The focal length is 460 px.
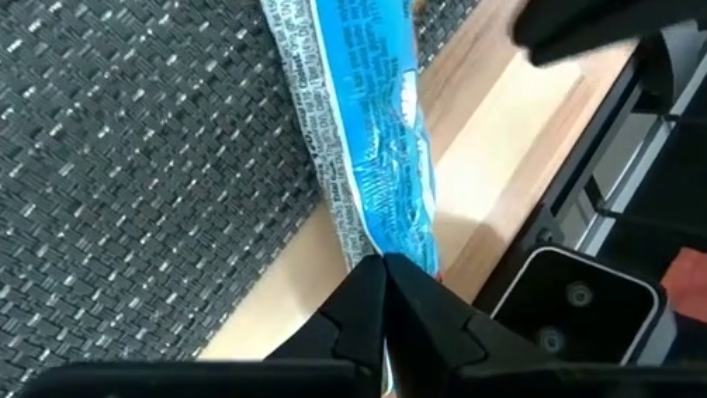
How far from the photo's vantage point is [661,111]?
0.227 metres

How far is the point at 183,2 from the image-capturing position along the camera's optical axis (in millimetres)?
97

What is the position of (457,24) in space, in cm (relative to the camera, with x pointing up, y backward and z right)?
(5.5, -14.3, 3.2)

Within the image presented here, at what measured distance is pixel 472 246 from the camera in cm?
17.0

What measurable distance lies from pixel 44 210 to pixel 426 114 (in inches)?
4.12

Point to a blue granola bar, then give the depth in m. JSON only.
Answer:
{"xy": [363, 123], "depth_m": 0.109}

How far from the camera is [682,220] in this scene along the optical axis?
1733 millimetres

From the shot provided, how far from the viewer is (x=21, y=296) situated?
0.092 meters

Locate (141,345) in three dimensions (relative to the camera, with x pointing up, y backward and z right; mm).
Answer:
(-35, -108, -51)

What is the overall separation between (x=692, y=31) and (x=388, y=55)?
0.594 ft

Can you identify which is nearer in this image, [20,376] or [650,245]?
[20,376]

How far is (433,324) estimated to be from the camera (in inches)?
2.78

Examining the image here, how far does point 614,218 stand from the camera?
1.911 meters

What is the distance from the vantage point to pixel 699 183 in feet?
5.878

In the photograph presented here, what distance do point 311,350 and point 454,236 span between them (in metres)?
0.110

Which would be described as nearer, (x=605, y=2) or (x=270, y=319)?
(x=605, y=2)

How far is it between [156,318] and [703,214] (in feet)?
6.851
